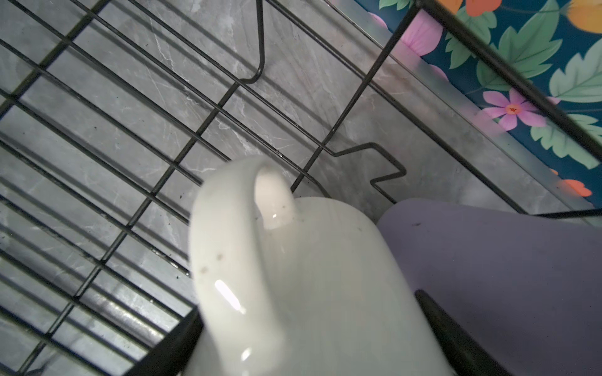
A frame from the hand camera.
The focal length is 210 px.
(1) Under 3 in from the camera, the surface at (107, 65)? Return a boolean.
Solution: false
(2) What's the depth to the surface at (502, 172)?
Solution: 8.7 in
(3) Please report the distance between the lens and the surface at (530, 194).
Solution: 8.9 in
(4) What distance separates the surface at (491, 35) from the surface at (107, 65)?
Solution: 12.6 in
